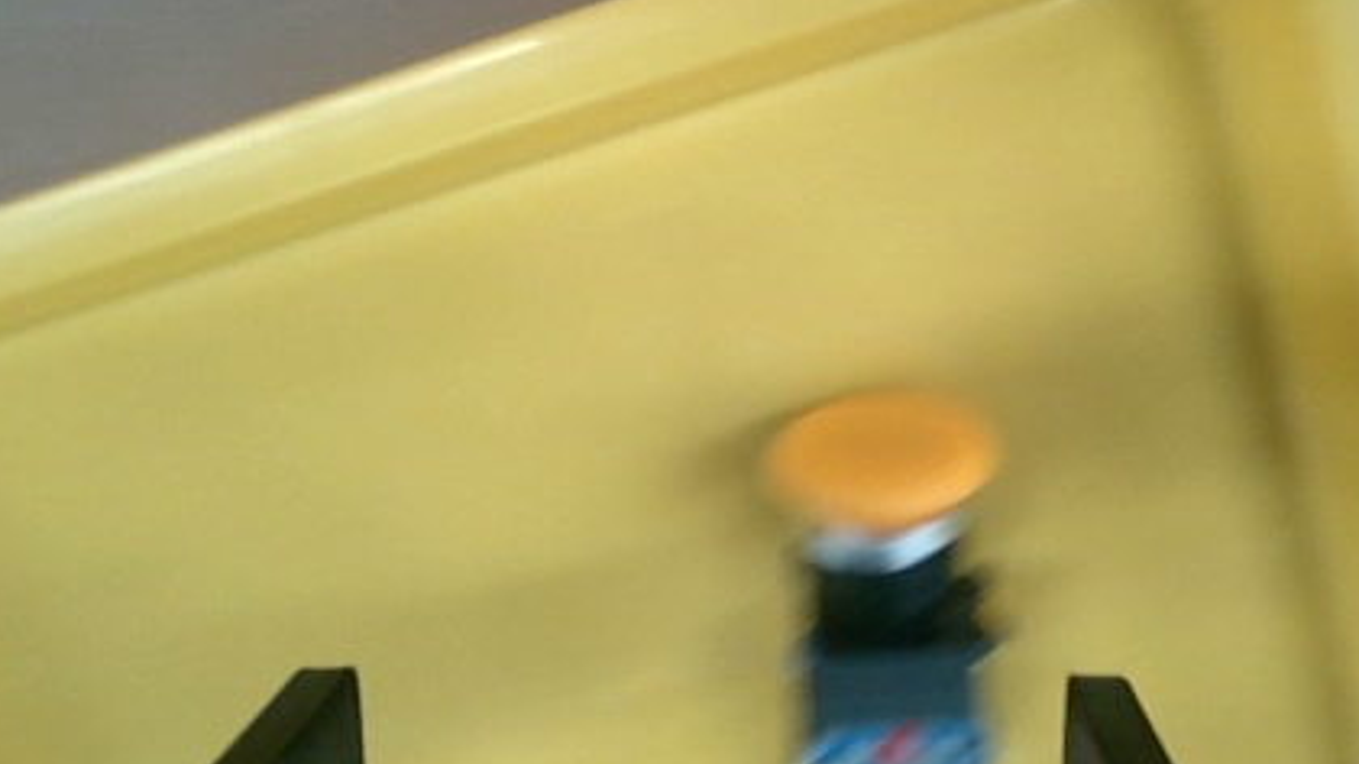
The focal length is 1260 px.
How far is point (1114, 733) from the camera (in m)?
0.133
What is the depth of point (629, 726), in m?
0.260
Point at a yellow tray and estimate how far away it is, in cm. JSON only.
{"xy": [396, 380], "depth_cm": 23.8}
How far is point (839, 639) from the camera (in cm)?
22.8
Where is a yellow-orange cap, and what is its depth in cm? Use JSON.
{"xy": [878, 461], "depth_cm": 22.1}
